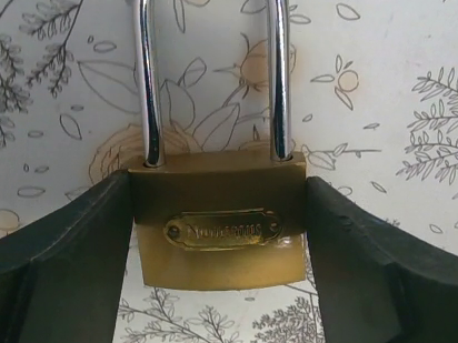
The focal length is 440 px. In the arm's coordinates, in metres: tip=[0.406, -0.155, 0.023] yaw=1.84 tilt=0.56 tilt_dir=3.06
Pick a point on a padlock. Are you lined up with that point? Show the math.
Padlock: pixel (220, 225)
Where the gripper would land: (218, 185)
Error right in the picture ≈ -0.002 m
Error up in the picture ≈ -0.010 m
Picture right, in the arm's axes = (cos(yaw), sin(yaw)) = (cos(1.84), sin(1.84)) = (-0.266, 0.964)
Picture up, in the arm's axes = (-sin(yaw), cos(yaw)) = (-0.964, -0.266)
Move = error right × picture right + error up × picture up = -0.002 × (-0.266, 0.964) + (-0.010) × (-0.964, -0.266) = (0.010, 0.001) m
Goal = tip + move = (0.406, -0.155) + (0.010, 0.001) = (0.416, -0.154) m
Distance to move = √(0.010² + 0.001²) = 0.010 m
Lined up (within 0.02 m)? 0.010 < 0.02, so yes
